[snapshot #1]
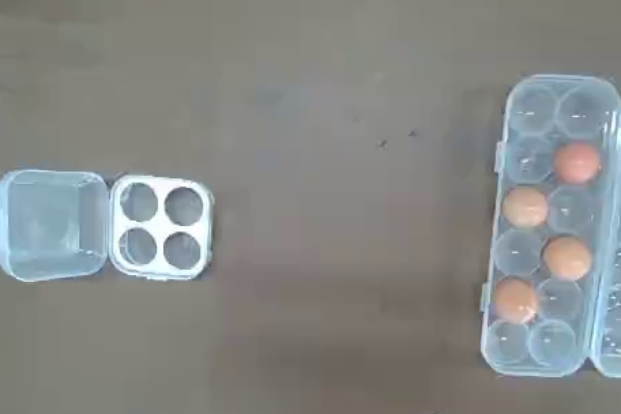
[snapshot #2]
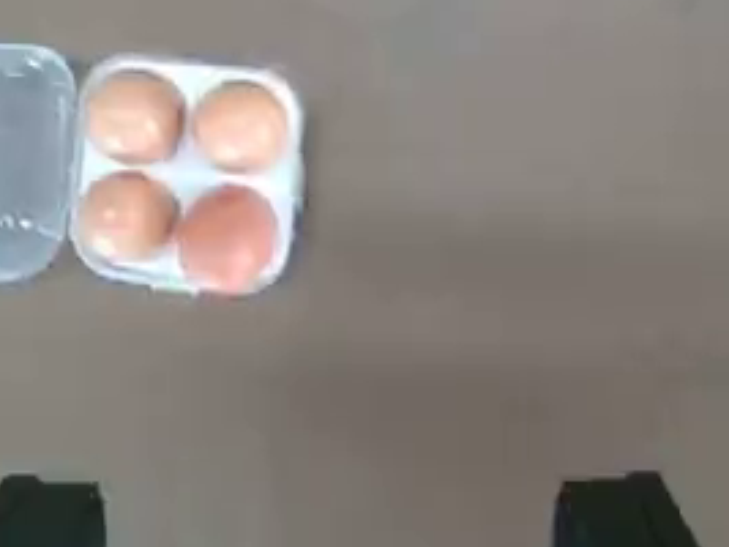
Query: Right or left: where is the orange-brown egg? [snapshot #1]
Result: right
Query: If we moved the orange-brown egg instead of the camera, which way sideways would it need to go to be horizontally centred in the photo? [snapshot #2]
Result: right
